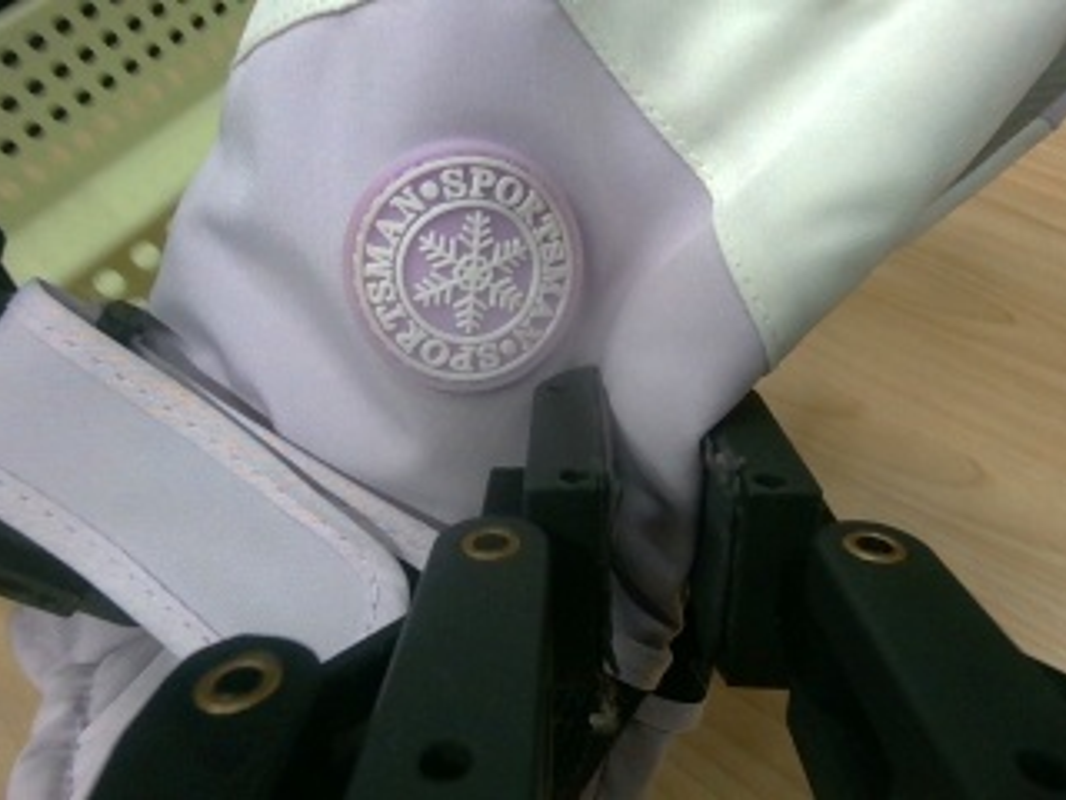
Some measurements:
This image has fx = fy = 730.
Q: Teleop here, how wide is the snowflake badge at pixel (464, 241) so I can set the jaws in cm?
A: 3.0
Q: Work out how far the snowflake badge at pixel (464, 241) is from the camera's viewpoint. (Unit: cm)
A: 9.2
